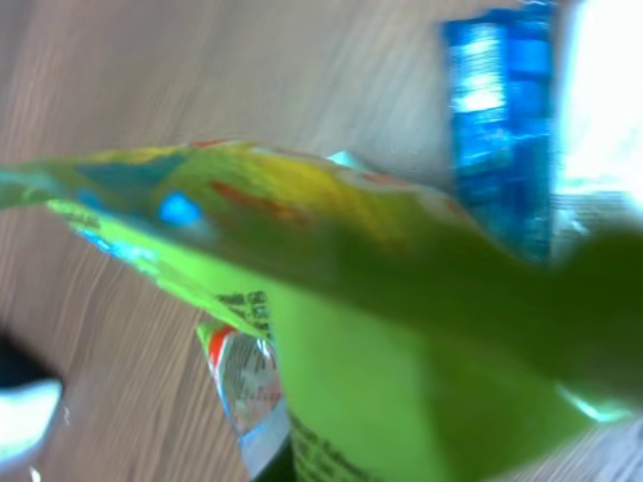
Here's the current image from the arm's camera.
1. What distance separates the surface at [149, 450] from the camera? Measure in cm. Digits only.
39.3
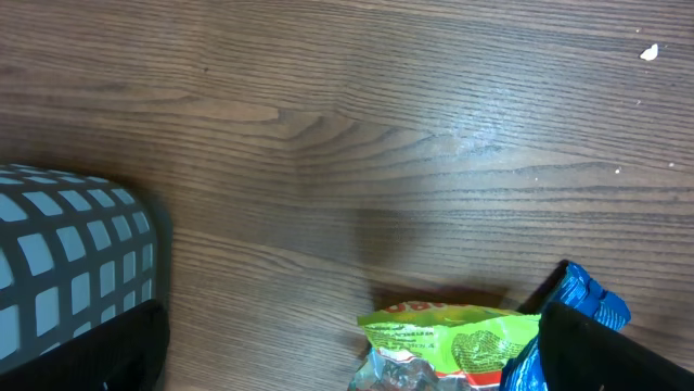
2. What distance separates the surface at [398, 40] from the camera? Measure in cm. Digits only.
28.4
